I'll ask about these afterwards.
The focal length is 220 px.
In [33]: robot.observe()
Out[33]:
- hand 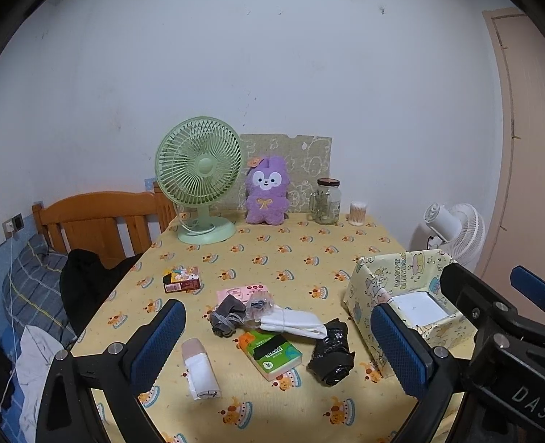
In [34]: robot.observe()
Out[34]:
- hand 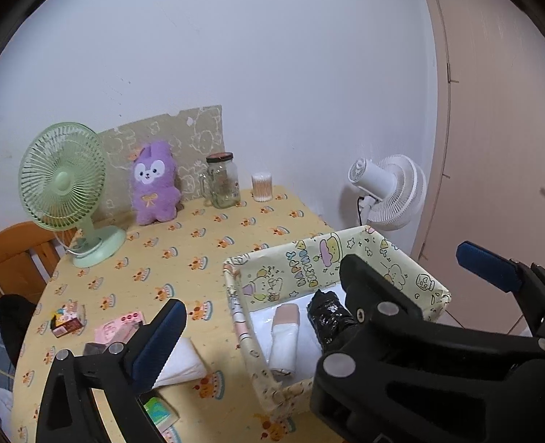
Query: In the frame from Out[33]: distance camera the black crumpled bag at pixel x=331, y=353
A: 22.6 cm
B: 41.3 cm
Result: A
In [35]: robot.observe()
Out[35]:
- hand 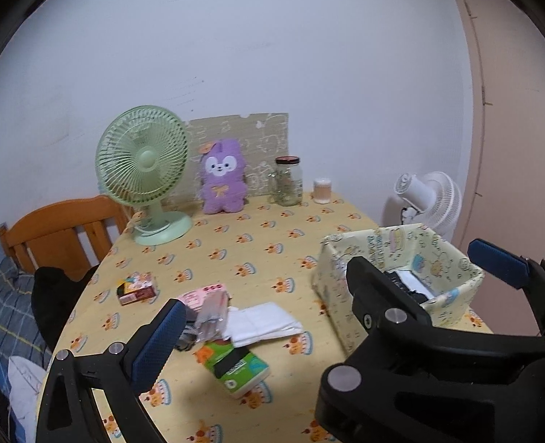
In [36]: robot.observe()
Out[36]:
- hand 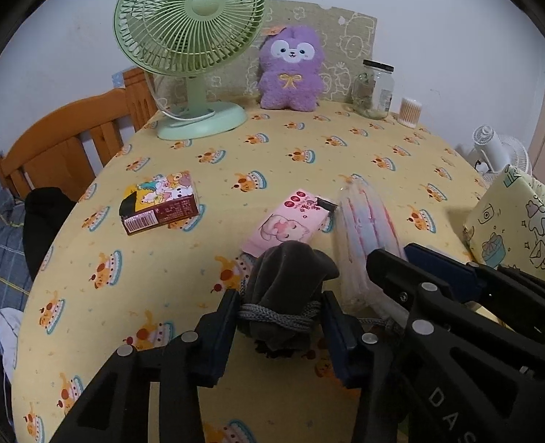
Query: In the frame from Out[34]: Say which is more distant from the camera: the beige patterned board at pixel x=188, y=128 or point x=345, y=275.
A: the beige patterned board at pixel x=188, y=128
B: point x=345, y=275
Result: A
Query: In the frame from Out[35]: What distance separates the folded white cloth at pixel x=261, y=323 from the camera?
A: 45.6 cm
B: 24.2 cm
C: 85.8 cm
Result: B
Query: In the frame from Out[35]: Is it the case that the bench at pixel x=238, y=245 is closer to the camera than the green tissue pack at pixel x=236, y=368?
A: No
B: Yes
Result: A
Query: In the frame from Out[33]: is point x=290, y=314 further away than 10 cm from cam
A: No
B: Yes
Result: B
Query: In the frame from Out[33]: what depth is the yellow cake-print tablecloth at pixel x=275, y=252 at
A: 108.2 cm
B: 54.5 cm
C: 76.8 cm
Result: B
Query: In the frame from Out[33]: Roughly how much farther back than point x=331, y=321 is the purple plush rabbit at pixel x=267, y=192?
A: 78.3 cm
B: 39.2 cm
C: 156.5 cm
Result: B
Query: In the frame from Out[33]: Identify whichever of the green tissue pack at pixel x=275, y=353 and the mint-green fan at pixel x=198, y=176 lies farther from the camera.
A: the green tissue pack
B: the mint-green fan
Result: B
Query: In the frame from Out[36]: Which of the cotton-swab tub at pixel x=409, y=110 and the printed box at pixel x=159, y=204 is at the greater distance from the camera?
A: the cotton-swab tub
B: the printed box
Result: A
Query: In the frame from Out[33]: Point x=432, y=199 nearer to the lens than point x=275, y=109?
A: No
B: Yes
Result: A
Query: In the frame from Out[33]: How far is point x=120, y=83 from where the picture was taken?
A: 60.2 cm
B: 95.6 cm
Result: A
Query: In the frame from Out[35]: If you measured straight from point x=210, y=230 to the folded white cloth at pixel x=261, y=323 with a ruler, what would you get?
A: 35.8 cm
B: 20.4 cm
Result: A
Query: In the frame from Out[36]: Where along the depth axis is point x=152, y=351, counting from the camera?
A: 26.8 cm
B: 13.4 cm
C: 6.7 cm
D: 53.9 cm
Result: C
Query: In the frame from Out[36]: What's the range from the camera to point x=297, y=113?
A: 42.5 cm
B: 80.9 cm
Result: A
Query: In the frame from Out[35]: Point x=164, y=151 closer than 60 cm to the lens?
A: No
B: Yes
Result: B
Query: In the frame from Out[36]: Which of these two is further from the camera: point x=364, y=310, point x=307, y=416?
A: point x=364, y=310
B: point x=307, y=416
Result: A
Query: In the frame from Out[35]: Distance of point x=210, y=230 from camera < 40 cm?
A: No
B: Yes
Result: A
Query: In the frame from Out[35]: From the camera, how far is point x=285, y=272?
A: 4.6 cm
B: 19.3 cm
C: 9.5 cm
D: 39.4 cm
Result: D
